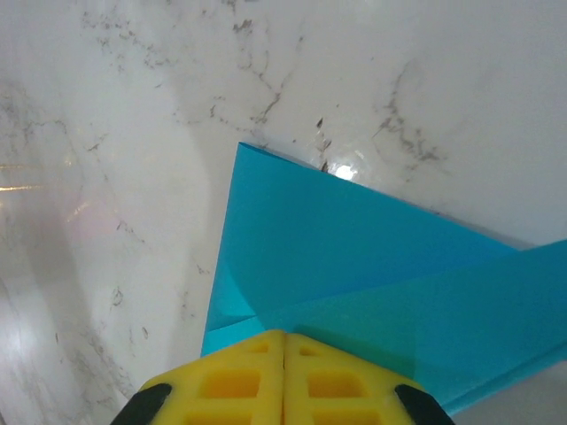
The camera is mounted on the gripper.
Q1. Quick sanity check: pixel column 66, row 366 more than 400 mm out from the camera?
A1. no

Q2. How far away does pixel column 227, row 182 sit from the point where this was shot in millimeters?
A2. 103 mm

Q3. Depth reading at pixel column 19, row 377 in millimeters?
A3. 338 mm

